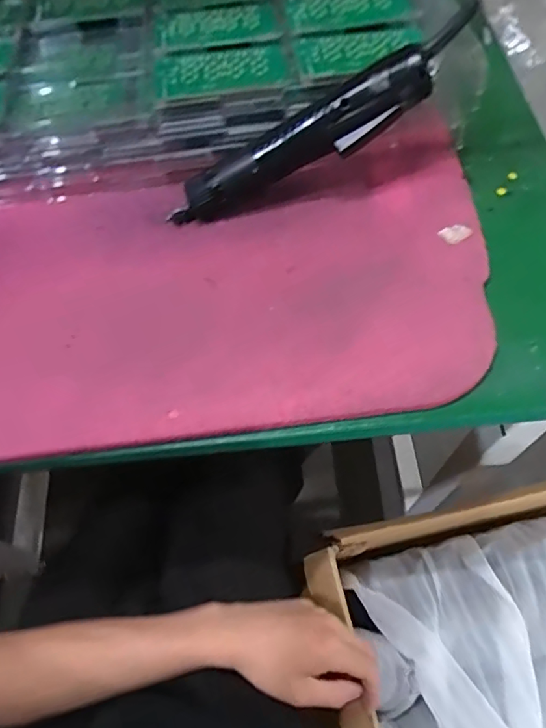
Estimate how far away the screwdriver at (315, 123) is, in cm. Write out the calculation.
Edges: (170, 221), (431, 58)
Real size across the view ≈ 23.5 cm
Apparent size = √((431 - 170)² + (221 - 58)²) = 308 px
Focal length ≈ 520 px
Distance = focal length × real size / apparent size = 520 × 23.5 / 308 = 39.7 cm
